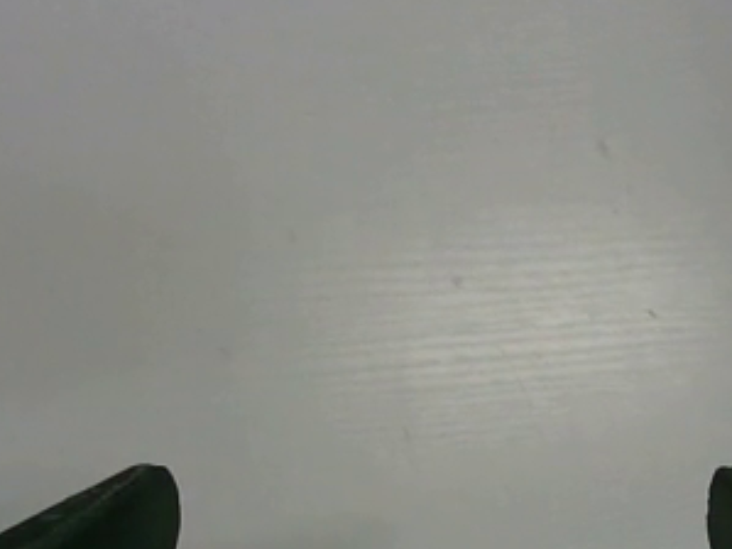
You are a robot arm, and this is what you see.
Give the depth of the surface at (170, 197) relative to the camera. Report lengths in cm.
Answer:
33.8 cm
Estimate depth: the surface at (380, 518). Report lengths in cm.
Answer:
32.8 cm
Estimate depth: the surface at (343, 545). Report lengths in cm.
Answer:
32.5 cm
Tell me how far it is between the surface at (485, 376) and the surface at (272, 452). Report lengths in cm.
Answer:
8.0 cm
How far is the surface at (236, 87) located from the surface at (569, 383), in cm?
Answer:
15.8 cm
